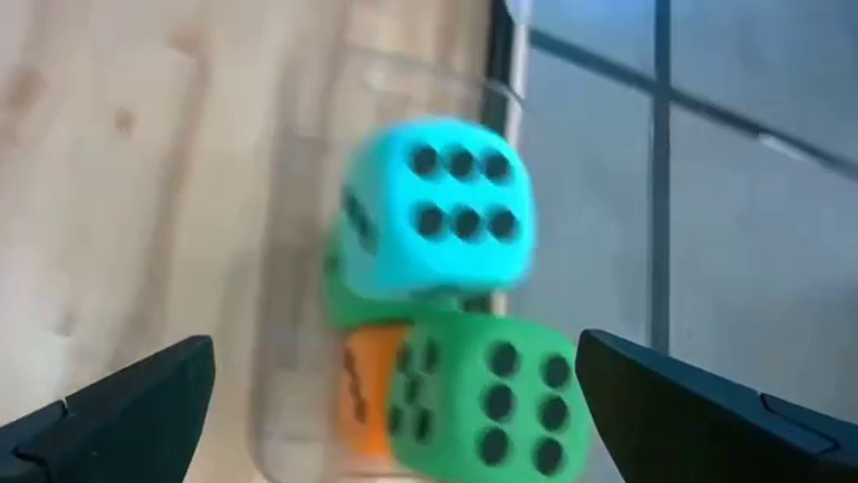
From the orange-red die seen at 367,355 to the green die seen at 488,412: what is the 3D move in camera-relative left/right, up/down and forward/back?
5.1 cm right, 1.1 cm down, 9.1 cm back

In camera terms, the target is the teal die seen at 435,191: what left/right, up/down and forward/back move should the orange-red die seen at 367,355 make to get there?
2.9 cm right, 8.7 cm up, 8.4 cm back

